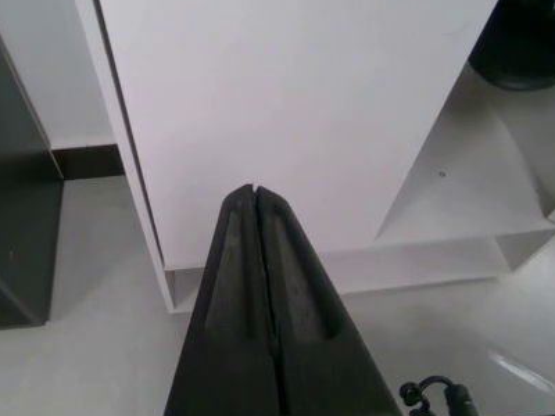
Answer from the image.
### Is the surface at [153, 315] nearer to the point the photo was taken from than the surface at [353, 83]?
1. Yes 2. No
2

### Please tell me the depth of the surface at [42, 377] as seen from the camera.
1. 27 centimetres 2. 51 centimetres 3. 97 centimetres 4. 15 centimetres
2

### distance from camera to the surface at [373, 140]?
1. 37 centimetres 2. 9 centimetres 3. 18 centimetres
1

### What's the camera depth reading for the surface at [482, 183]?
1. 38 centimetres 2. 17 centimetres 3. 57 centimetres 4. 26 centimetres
3

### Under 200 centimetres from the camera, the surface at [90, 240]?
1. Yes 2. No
1

